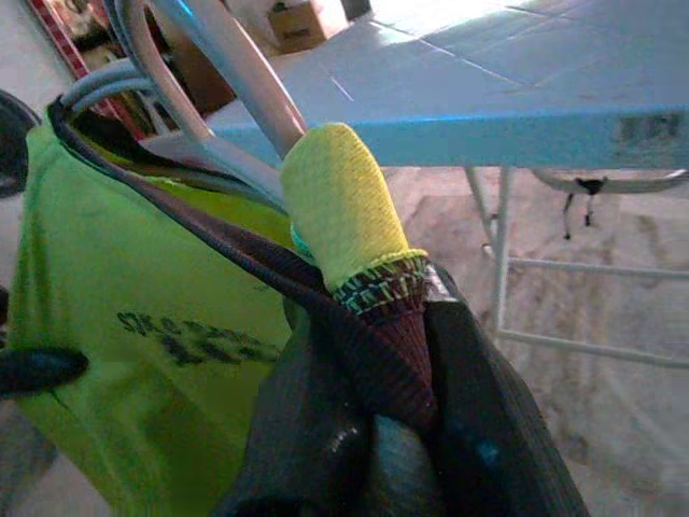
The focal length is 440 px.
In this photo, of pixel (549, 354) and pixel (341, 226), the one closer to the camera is pixel (341, 226).
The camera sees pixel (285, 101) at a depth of 7.7 cm.
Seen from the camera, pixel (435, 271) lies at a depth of 7.2 cm.
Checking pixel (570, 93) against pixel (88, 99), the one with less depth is pixel (88, 99).
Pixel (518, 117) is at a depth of 30.6 cm.
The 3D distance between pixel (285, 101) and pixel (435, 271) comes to 3.9 cm.
